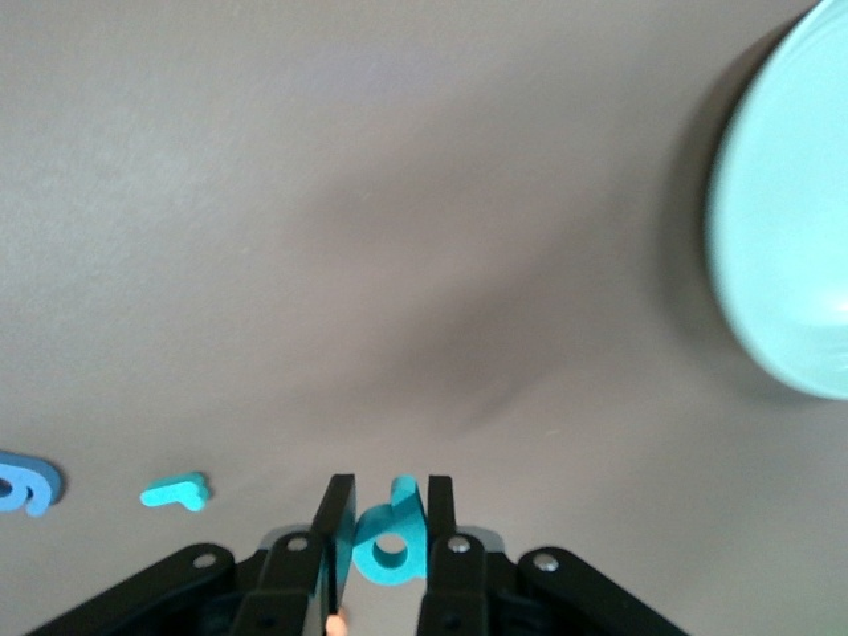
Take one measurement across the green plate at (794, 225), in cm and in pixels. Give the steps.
Actual span ≈ 14.3 cm
Edges: (776, 47), (776, 378)
Apparent span = 378 - 47 = 331 px
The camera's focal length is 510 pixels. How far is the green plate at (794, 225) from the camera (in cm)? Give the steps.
Depth = focal length * actual span / apparent span = 510 * 14.3 / 331 = 22.0 cm
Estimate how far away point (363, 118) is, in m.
0.207
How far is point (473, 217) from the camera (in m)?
0.224
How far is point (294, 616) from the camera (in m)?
0.088
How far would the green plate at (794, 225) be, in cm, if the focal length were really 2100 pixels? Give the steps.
Depth = focal length * actual span / apparent span = 2100 * 14.3 / 331 = 90.7 cm
